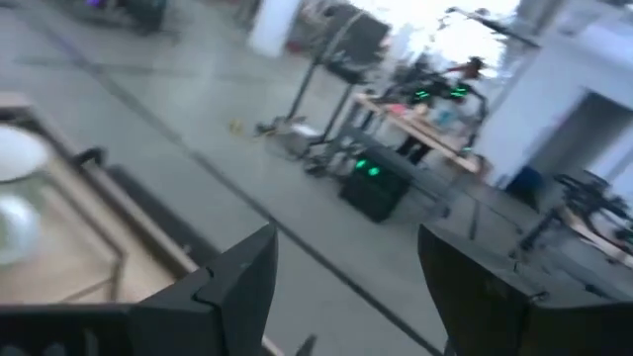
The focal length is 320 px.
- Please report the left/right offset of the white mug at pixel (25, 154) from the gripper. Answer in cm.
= left 30.4
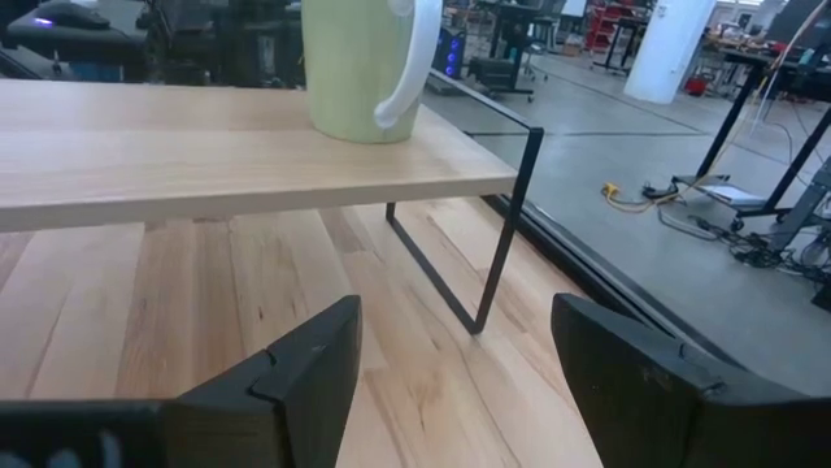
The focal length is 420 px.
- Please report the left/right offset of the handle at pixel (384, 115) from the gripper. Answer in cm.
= left 3.1
